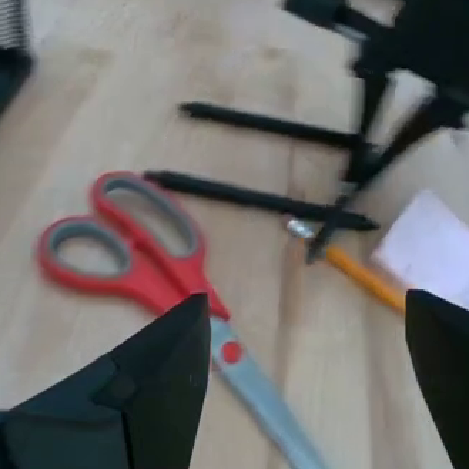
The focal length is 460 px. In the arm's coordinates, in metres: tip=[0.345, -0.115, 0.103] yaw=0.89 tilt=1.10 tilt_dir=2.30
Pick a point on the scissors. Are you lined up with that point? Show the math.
Scissors: at (158, 277)
Where the gripper would land, going straight down: (207, 440)
Error right in the image ~ -0.031 m
Error up in the image ~ 0.068 m
Image right, in the arm's axes = (cos(yaw), sin(yaw)) = (cos(0.89), sin(0.89)) = (0.629, 0.777)
Image up, in the arm's axes = (-sin(yaw), cos(yaw)) = (-0.777, 0.629)
Move = error right * image right + error up * image up = -0.031 * (0.629, 0.777) + 0.068 * (-0.777, 0.629) = (-0.072, 0.019) m
New position = tip + move = (0.345, -0.115) + (-0.072, 0.019) = (0.273, -0.096) m
Length of the move = sqrt((-0.072)**2 + 0.019**2) = 0.074 m
Lined up (within 0.02 m)? 0.074 >= 0.02, so no
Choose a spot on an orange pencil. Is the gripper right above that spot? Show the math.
Orange pencil: at (392, 297)
Where the gripper would land, going straight down: (207, 440)
Error right in the image ~ 0.094 m
Error up in the image ~ 0.078 m
Image right, in the arm's axes = (cos(yaw), sin(yaw)) = (cos(0.89), sin(0.89)) = (0.629, 0.777)
Image up, in the arm's axes = (-sin(yaw), cos(yaw)) = (-0.777, 0.629)
Move = error right * image right + error up * image up = 0.094 * (0.629, 0.777) + 0.078 * (-0.777, 0.629) = (-0.001, 0.122) m
New position = tip + move = (0.345, -0.115) + (-0.001, 0.122) = (0.344, 0.007) m
Length of the move = sqrt((-0.001)**2 + 0.122**2) = 0.122 m
Lined up (within 0.02 m)? 0.122 >= 0.02, so no
